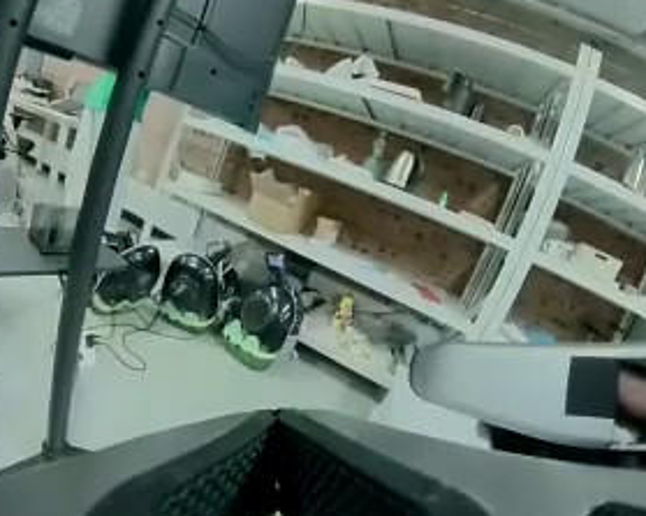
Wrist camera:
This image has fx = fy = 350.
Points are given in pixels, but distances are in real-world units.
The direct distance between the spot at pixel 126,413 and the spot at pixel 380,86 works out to 1.7 m.
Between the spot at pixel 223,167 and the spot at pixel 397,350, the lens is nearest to the spot at pixel 397,350.
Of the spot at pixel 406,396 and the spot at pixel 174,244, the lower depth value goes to the spot at pixel 406,396.
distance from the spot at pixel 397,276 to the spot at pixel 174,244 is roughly 1.5 m
